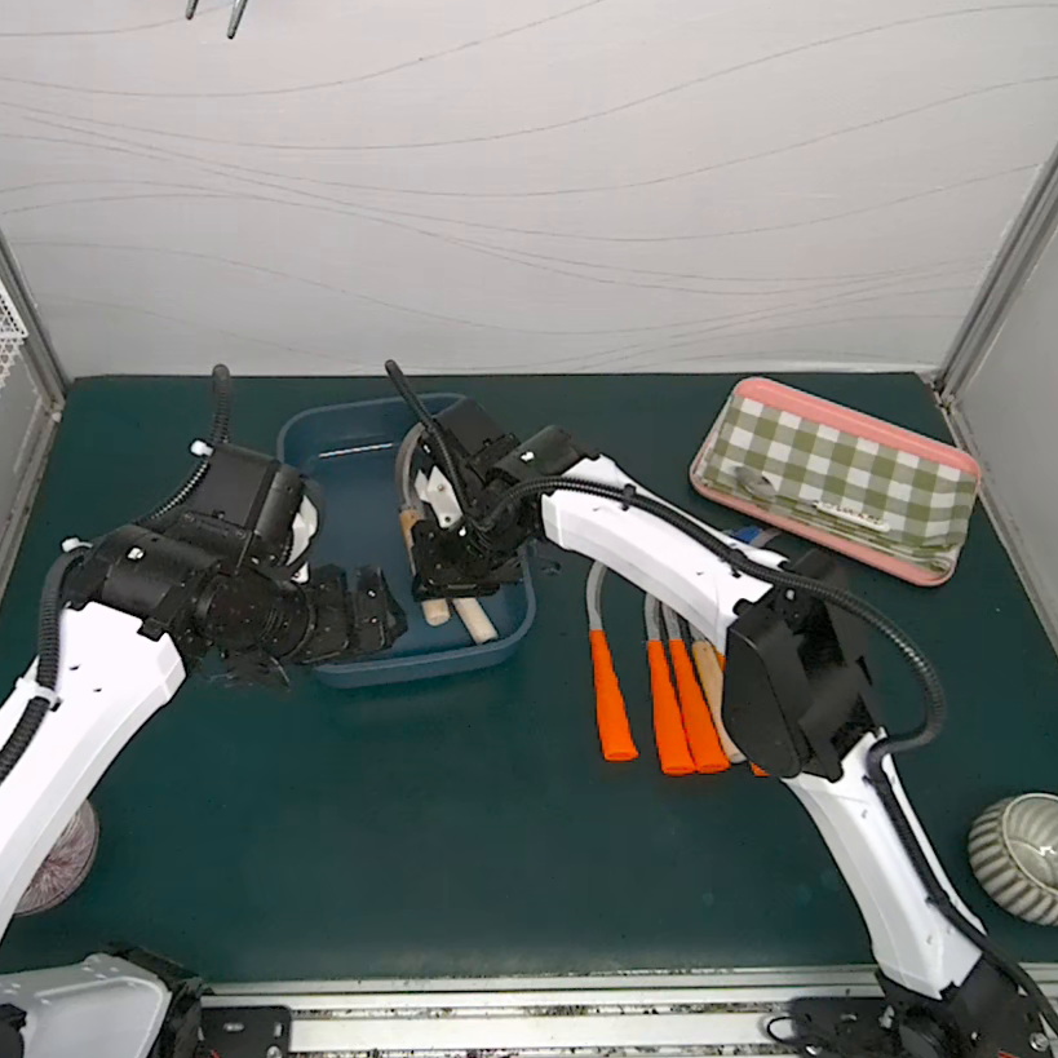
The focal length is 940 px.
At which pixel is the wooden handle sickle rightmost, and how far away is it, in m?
(477, 622), 0.993 m
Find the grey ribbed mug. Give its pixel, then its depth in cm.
(1047, 858), 84.8 cm
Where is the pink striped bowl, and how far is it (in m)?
(69, 866), 0.833 m
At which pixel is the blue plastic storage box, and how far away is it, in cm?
(345, 448), 113.5 cm
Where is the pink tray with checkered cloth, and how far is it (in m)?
(879, 492), 1.120 m
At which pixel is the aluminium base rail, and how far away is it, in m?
(417, 1047), 0.763 m
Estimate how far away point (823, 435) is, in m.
1.165
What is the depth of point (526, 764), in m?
0.917
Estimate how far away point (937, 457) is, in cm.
116.1
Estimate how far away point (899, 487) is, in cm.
112.2
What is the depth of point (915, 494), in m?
1.117
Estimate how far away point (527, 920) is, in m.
0.826
